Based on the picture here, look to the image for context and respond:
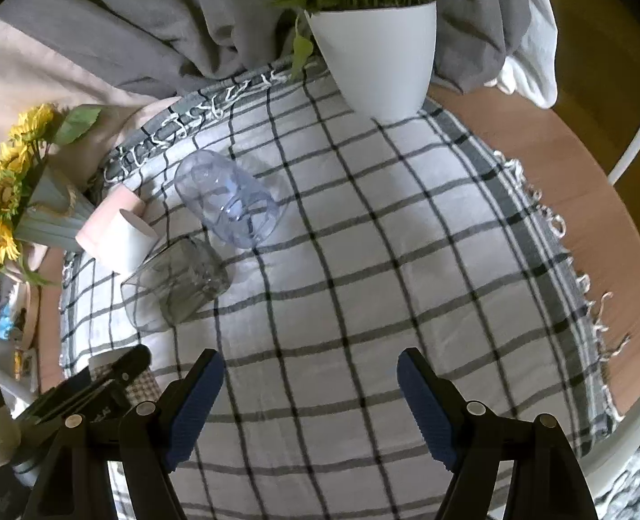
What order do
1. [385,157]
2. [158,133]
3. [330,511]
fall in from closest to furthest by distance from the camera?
[330,511] < [385,157] < [158,133]

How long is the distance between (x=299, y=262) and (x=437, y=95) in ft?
0.997

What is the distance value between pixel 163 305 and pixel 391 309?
201mm

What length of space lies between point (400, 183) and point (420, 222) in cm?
4.9

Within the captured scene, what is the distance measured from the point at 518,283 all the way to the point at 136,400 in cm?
32.6

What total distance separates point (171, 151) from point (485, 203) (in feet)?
1.492

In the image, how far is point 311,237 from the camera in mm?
266

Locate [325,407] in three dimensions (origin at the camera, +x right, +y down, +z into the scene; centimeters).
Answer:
(0.6, 11.9, 20.3)

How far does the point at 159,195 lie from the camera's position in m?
0.356

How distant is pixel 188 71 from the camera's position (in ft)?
1.077

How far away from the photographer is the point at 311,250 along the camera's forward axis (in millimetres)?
261

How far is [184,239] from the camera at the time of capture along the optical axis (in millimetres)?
222

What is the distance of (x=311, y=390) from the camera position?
211 millimetres

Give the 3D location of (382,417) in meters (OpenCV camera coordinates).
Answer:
(0.050, 0.123, 0.189)

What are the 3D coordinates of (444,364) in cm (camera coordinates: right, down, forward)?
(10.0, 8.1, 19.4)

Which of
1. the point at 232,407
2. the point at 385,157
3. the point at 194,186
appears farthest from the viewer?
the point at 385,157

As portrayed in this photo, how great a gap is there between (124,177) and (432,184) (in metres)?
0.512

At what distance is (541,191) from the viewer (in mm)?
222

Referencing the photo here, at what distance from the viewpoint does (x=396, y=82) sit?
0.824 ft

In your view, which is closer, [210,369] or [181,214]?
[210,369]

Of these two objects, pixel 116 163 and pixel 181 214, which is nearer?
pixel 181 214

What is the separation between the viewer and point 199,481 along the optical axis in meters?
0.192

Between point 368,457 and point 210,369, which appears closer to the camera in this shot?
point 210,369
